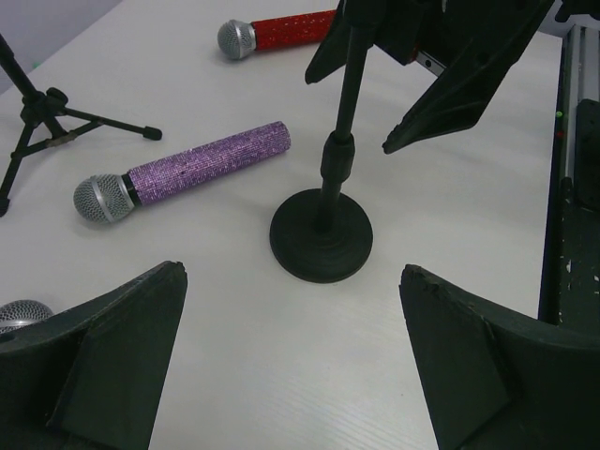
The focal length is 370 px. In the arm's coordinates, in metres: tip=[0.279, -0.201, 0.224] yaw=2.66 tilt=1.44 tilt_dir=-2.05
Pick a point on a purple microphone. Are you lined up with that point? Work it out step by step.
Purple microphone: at (105, 199)
Spot straight below the gripper: (292, 372)
Gap right in the image ≈ -0.184 m
Gap up in the image ≈ 0.151 m
Image right, in the arm's axes = (cos(yaw), sin(yaw)) = (cos(2.66), sin(2.66)) = (-0.886, 0.463)
Image up, in the arm's axes = (-sin(yaw), cos(yaw)) = (-0.463, -0.886)
Move = gap right × image right + gap up × image up = -0.184 × (-0.886, 0.463) + 0.151 × (-0.463, -0.886) = (0.093, -0.219) m
Goal = tip + move = (0.279, -0.201) + (0.093, -0.219) = (0.372, -0.420) m
Length of the move = √(0.093² + (-0.219)²) = 0.238 m
Lined up (within 0.02 m)? 0.238 ≥ 0.02, so no
